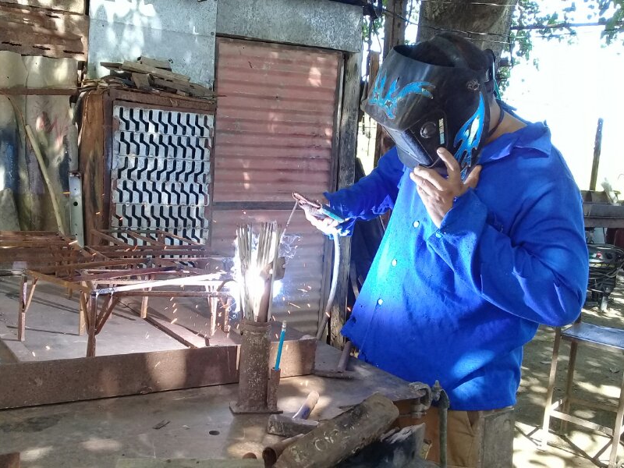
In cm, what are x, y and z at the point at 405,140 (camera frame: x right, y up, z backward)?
(34, 34, -238)

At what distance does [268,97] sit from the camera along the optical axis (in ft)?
22.9

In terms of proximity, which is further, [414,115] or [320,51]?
[320,51]

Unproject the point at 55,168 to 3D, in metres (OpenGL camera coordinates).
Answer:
(-2.30, 0.59, -5.71)

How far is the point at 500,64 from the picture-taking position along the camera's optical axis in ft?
14.2

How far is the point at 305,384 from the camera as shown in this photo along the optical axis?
2.78m

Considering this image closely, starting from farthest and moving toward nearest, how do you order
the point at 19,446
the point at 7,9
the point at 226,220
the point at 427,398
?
1. the point at 226,220
2. the point at 7,9
3. the point at 427,398
4. the point at 19,446

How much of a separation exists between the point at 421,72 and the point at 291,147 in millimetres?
4955

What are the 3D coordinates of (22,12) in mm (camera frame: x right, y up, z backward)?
(-2415, 1850, -5297)

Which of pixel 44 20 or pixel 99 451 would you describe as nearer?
pixel 99 451

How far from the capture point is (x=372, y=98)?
2469 millimetres

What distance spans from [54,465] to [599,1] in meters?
8.17

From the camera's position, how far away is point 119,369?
2442 mm

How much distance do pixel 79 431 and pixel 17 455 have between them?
0.31 meters

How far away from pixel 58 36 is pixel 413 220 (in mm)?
4123

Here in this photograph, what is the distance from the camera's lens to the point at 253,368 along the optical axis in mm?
2391

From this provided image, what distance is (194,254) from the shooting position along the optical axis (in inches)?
155

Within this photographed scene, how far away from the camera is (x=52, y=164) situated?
5.70 meters

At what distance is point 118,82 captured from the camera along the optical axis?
17.5 ft

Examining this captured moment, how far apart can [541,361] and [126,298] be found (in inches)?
226

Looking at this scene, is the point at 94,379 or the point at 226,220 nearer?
the point at 94,379

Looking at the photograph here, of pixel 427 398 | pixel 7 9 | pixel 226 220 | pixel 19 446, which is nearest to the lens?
pixel 19 446

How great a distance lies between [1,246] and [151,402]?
2034 millimetres
